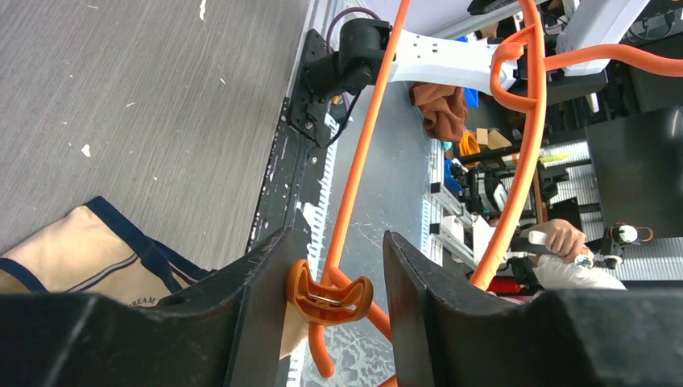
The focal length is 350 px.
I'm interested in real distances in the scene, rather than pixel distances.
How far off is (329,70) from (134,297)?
1.289 feet

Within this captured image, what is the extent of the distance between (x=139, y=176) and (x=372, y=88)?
1.747 feet

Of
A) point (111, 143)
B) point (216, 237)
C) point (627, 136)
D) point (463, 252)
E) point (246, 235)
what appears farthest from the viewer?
point (627, 136)

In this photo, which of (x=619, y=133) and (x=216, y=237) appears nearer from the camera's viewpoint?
(x=216, y=237)

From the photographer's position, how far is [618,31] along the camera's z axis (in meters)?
0.419

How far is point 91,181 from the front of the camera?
1.010 feet

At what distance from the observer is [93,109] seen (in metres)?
0.318

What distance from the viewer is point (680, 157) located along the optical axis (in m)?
3.090

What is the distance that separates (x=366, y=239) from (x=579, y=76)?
0.409m

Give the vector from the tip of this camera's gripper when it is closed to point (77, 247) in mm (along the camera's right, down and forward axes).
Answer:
(-206, 23, 123)

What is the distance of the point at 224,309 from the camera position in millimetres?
65

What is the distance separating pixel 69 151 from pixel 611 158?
4.132 m

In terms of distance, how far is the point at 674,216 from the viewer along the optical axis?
2886 millimetres

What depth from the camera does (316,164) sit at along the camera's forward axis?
55.7cm

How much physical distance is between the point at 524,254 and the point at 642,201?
2870mm

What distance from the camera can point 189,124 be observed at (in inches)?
15.49

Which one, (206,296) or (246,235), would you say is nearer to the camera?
(206,296)

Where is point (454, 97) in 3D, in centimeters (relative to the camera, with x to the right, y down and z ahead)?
(28.8, -25.0, 88.3)

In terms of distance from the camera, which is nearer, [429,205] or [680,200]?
[429,205]

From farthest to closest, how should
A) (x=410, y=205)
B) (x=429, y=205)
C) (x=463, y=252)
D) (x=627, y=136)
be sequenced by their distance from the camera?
1. (x=627, y=136)
2. (x=463, y=252)
3. (x=429, y=205)
4. (x=410, y=205)

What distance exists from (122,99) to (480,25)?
750mm

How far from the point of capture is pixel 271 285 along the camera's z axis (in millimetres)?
105

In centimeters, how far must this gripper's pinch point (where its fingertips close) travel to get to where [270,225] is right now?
32.9

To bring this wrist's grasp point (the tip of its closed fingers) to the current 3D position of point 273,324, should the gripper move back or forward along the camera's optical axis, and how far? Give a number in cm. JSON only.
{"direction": "back", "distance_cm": 4.1}

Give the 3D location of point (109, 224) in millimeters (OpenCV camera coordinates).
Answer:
(-202, 25, 300)

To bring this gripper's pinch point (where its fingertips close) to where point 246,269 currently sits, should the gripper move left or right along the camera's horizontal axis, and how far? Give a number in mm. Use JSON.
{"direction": "left", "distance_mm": 24}

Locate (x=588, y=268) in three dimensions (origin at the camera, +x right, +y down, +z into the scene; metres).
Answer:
(0.741, 0.216, 1.033)
